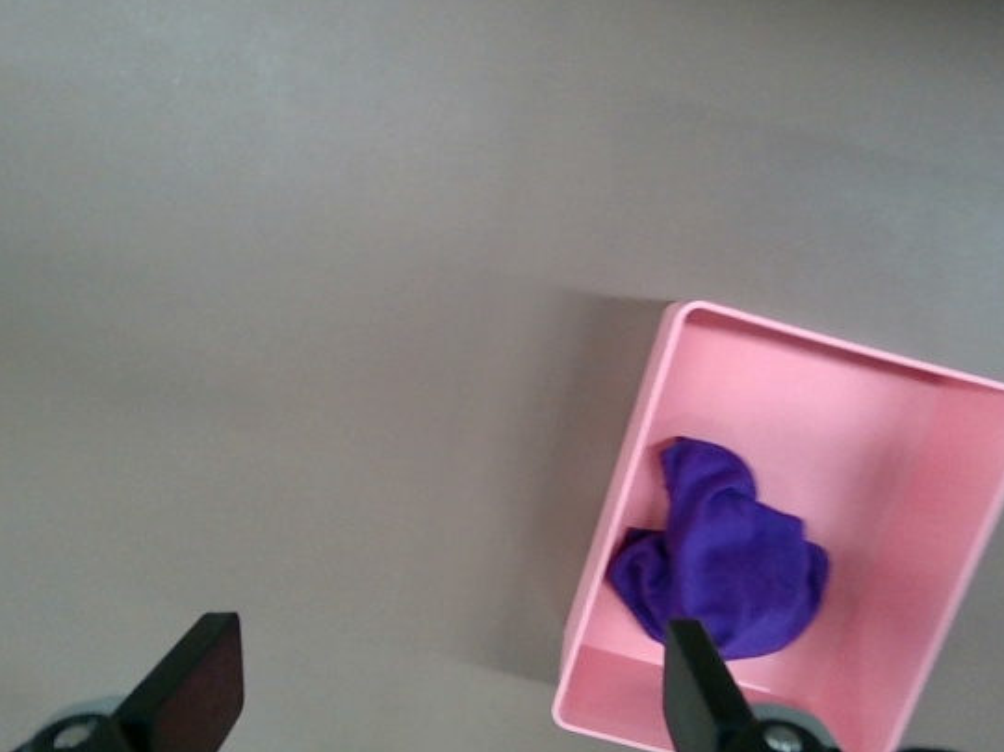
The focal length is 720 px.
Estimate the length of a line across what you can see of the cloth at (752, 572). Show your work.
True size ≈ 13.9 cm
Edge pixels: (665, 531), (819, 604)
Apparent size = √((819 - 665)² + (604 - 531)²) = 170 px
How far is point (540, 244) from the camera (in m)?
0.549
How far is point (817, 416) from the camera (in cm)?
56.5
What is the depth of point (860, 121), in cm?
51.9
